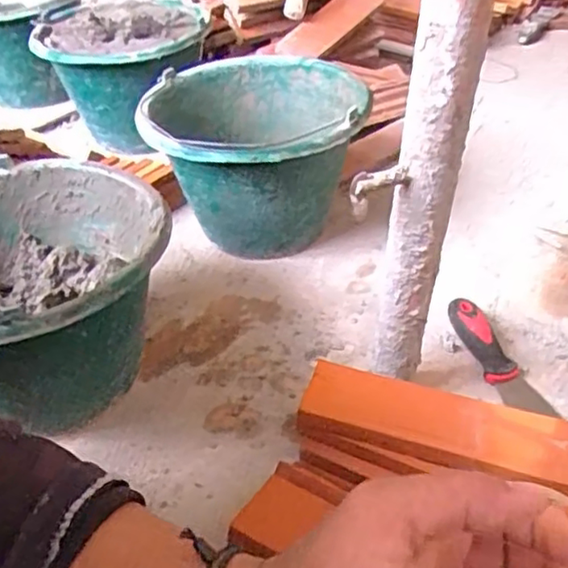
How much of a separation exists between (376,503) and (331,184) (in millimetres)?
582

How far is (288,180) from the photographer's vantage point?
68.4 centimetres

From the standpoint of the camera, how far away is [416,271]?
0.496 metres

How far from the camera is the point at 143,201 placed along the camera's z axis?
24.20 inches

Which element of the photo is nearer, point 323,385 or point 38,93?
point 323,385

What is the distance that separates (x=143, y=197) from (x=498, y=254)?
0.426 meters

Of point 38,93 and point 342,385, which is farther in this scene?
point 38,93

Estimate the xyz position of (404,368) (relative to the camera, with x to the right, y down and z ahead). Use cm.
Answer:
(10.9, 7.7, 57.8)

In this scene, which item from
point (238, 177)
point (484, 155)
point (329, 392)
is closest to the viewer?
point (329, 392)

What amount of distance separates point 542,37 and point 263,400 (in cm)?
108.0

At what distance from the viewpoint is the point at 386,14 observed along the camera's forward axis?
4.500ft

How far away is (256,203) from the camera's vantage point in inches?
28.36

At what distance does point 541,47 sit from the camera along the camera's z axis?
1.297 m

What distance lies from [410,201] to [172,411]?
1.032ft

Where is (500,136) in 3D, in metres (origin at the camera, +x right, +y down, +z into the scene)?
(0.347, -0.236, 1.040)

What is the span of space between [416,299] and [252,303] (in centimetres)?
26.7

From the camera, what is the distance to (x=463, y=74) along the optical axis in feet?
1.287

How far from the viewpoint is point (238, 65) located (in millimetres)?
858

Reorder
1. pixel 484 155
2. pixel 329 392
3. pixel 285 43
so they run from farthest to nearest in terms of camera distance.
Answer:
pixel 285 43, pixel 484 155, pixel 329 392

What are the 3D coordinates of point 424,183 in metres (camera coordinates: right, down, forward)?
(0.097, -0.069, 0.448)

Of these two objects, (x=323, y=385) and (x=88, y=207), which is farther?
(x=88, y=207)

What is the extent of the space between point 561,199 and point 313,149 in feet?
1.301

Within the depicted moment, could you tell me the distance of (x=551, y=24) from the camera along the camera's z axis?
1.392 m
